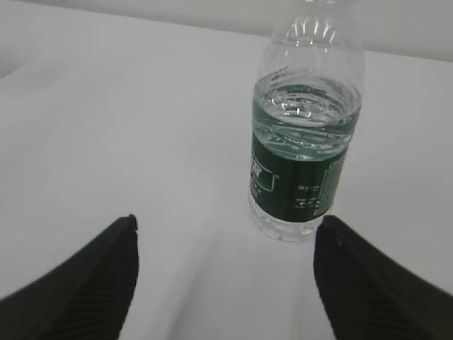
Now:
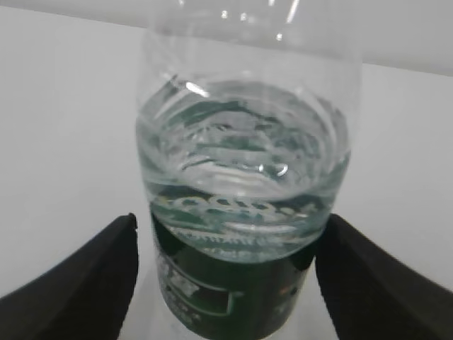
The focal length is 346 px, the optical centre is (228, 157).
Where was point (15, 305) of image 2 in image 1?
on the gripper
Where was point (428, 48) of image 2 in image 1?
out of view
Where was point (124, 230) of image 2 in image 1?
on the gripper
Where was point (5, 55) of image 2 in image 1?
[134, 54]
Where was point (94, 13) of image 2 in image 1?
[190, 20]
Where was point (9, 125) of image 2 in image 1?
[147, 101]
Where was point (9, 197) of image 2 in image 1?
[157, 143]
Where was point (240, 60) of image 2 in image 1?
[304, 55]
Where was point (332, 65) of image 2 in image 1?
[381, 58]
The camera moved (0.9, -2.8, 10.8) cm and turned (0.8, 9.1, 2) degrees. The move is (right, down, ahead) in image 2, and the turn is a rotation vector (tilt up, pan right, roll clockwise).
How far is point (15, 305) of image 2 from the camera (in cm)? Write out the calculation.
Same point in image 1: it moves with the camera, so can't triangulate
Estimated depth ≈ 6.8 cm
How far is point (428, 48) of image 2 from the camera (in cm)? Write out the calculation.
Same point in image 1: out of view, so can't triangulate
Estimated depth ≈ 36.0 cm
